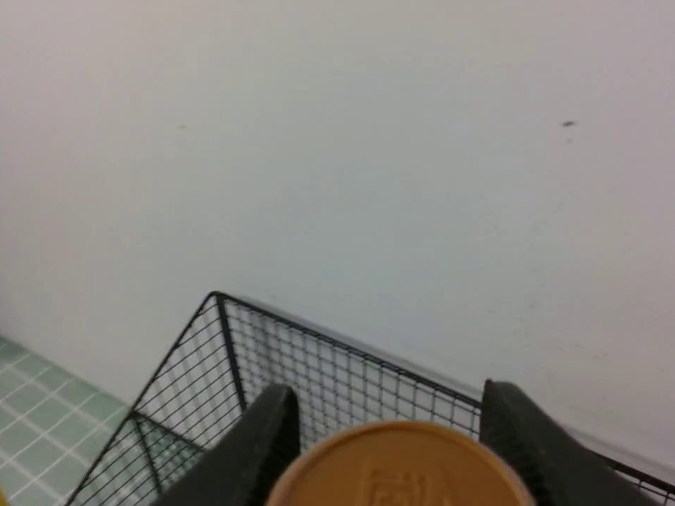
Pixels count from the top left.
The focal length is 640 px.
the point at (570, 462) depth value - 8.3 cm.
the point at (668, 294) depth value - 29.2 cm.
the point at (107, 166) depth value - 54.0 cm.
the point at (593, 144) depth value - 28.5 cm.
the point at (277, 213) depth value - 44.2 cm.
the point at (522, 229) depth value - 32.4 cm.
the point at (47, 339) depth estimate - 79.0 cm.
